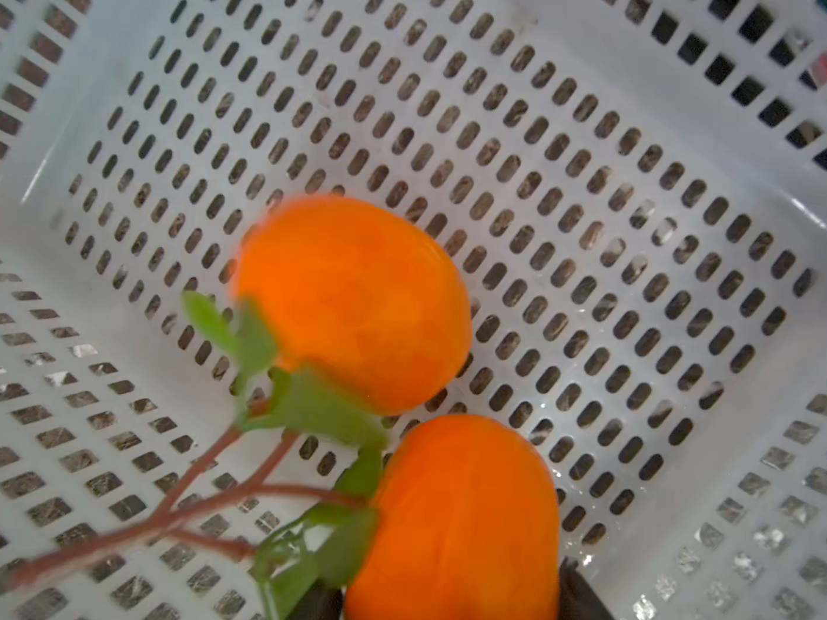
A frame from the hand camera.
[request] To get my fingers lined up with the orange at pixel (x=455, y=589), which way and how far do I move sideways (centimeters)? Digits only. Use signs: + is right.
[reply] 0.2
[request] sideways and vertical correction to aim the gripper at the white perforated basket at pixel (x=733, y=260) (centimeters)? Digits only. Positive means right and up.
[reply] (10.4, 5.5)
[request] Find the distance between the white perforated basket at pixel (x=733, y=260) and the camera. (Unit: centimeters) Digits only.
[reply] 14.3
